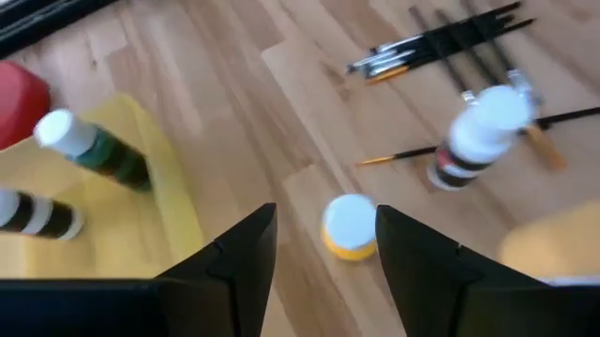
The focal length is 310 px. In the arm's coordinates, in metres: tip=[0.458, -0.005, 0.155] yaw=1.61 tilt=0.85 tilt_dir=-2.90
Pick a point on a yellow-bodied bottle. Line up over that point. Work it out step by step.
Yellow-bodied bottle: at (350, 226)
Going straight down, the gripper lands at: (344, 250)
Offset right in the image ≈ 0.003 m
Offset up in the image ≈ 0.011 m
Image right, in the arm's axes = (cos(yaw), sin(yaw)) = (cos(1.61), sin(1.61)) = (-0.039, 0.999)
Image up, in the arm's axes = (-sin(yaw), cos(yaw)) = (-0.999, -0.039)
Move = offset right · image right + offset up · image up = 0.003 · (-0.039, 0.999) + 0.011 · (-0.999, -0.039) = (-0.011, 0.003) m
New position = tip + move = (0.458, -0.005) + (-0.011, 0.003) = (0.447, -0.002) m
Distance to move = √((-0.011)² + 0.003²) = 0.011 m
Lined up before moving (within 0.02 m)? 0.011 < 0.02, so yes
